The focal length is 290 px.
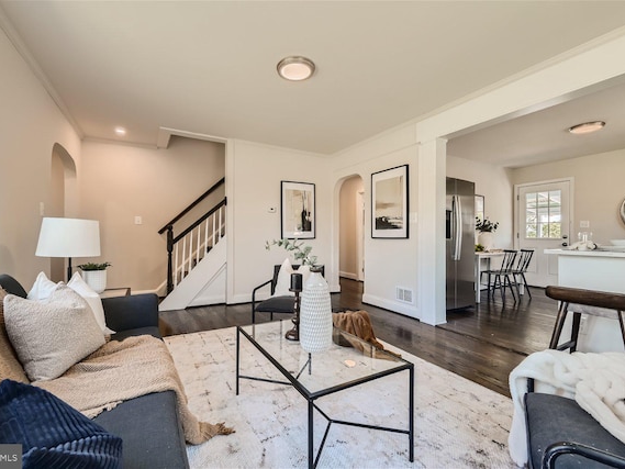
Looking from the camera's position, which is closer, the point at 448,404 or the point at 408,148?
the point at 448,404

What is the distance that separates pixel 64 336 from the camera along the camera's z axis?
47.3 inches

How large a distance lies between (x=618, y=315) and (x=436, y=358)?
118cm

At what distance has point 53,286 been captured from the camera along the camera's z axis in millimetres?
1437

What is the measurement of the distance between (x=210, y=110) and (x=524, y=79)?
3.07 metres

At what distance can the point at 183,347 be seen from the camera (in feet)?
8.33

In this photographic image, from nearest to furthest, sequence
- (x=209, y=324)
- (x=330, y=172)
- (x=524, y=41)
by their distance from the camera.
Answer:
1. (x=524, y=41)
2. (x=209, y=324)
3. (x=330, y=172)

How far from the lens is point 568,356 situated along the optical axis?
4.25 ft

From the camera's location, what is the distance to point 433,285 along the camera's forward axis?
3.41 m

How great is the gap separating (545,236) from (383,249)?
393cm

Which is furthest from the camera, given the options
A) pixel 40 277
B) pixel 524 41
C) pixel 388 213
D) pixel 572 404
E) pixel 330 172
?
pixel 330 172

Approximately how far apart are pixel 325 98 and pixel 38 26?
2.31 metres

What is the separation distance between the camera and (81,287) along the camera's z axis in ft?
5.62

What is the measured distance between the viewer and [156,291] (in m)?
4.56

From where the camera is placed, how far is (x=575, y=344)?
1.86 meters

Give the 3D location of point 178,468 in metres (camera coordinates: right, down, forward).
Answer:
(-0.37, 0.64, 0.77)

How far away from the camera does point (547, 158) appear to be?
18.4ft

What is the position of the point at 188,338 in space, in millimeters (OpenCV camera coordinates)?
(-1234, 1029, 2765)

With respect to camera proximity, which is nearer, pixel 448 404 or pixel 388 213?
pixel 448 404

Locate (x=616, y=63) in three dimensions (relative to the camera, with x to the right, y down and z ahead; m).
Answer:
(2.11, -1.20, 2.12)

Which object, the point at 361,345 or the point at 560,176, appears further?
the point at 560,176

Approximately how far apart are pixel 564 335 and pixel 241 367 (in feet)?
8.05

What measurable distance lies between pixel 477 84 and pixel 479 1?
1.08 m
